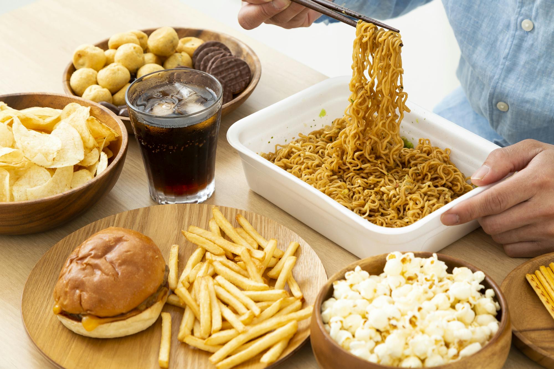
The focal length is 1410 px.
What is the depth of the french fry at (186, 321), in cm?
116.4
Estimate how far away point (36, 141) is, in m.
1.243
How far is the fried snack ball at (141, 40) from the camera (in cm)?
148.2
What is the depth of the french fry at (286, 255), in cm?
121.3
